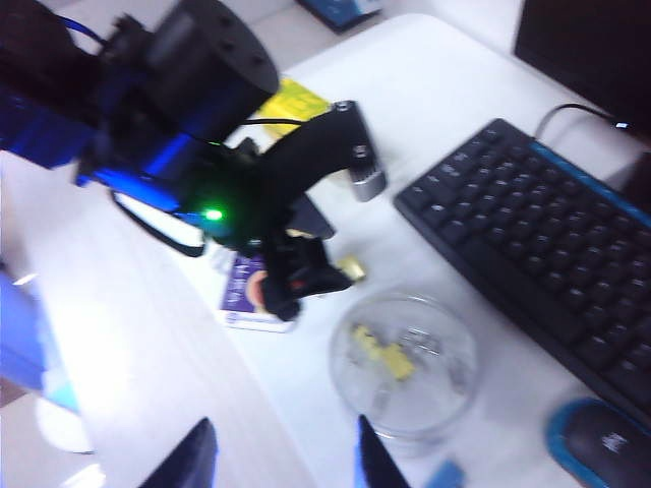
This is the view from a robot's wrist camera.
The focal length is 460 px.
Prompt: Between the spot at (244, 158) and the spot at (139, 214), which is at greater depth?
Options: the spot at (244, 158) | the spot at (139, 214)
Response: the spot at (139, 214)

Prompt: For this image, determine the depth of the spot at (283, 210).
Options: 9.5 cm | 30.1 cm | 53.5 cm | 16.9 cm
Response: 30.1 cm

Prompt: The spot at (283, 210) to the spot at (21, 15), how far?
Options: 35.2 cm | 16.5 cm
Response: 16.5 cm

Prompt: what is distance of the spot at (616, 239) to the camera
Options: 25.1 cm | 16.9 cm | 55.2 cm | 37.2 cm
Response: 37.2 cm

